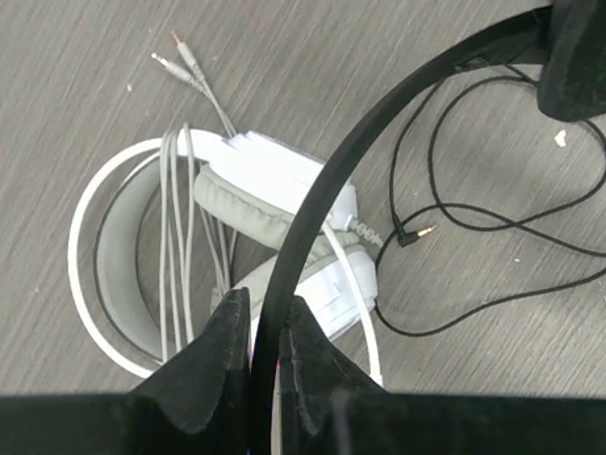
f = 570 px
point (x=241, y=387) observed depth (mm) = 82
3D dist point (x=434, y=151) to point (x=551, y=155) (mm) = 74
camera depth of point (x=129, y=407) (mm) = 33
